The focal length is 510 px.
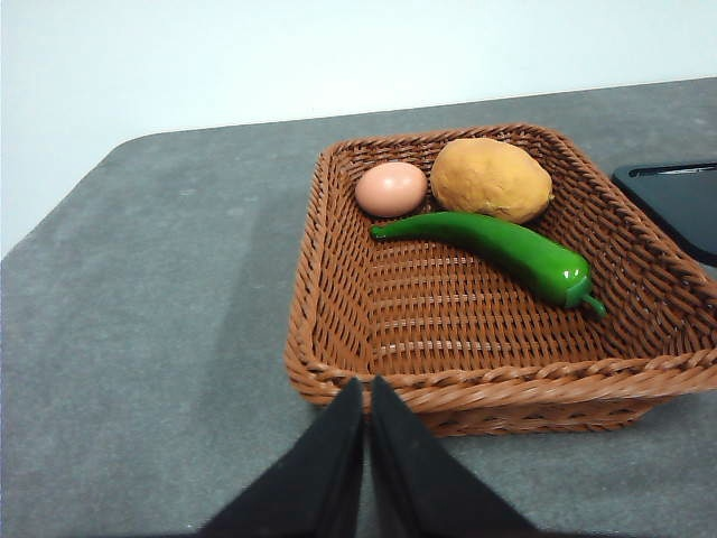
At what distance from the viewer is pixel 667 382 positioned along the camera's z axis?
7.45 inches

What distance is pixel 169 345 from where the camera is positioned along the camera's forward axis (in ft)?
1.05

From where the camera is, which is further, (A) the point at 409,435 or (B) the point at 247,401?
(B) the point at 247,401

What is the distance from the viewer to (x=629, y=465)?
22.8 centimetres

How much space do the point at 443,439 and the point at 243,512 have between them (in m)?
0.19

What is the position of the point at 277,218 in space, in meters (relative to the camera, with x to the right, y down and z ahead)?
(-0.080, -0.046, 0.455)

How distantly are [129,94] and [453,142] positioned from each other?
0.48 meters

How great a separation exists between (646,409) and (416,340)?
11.9 centimetres

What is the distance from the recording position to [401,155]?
431 mm

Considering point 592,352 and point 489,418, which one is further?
point 592,352

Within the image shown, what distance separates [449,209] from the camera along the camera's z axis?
39.2 centimetres

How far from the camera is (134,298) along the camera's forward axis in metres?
0.37

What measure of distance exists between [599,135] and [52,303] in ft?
1.80

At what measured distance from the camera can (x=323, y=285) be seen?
26.5 cm

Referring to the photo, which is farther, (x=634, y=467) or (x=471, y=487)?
(x=634, y=467)

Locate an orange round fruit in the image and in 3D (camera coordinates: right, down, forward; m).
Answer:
(492, 179), at (0.088, -0.063, 0.358)

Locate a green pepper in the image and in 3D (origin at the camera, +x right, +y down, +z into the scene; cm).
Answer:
[505,247], at (8.7, -1.4, 31.9)

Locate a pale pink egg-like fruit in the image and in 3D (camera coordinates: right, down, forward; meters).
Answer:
(392, 188), at (0.020, -0.063, 0.397)

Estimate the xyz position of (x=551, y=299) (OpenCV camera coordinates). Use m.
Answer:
(0.108, 0.018, 0.299)

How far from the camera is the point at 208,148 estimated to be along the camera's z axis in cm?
63.1

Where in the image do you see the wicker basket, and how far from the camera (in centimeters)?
(335,335), 25.7 centimeters
